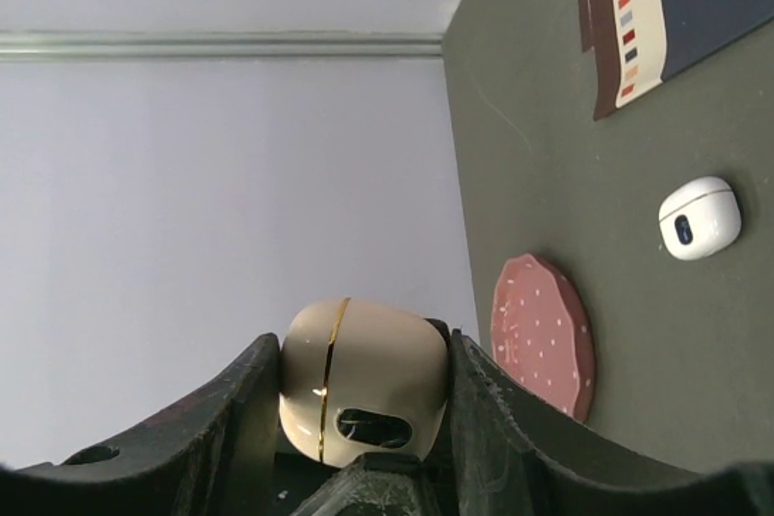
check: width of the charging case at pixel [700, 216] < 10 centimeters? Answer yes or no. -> Yes.
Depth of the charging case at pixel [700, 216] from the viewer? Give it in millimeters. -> Close to 328 millimeters.
